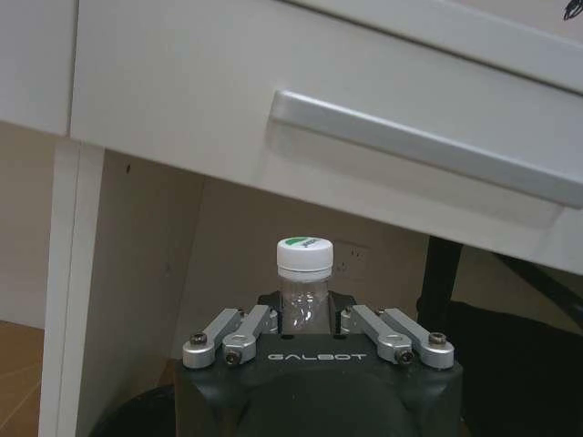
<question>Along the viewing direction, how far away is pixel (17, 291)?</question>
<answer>Maybe 80.8 centimeters.</answer>
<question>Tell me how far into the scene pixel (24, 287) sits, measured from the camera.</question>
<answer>80.4 centimeters.</answer>
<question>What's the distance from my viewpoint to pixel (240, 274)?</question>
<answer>Approximately 79.8 centimeters.</answer>
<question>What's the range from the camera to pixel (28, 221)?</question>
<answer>About 75.0 centimeters.</answer>
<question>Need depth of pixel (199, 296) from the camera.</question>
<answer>Approximately 80.1 centimeters.</answer>
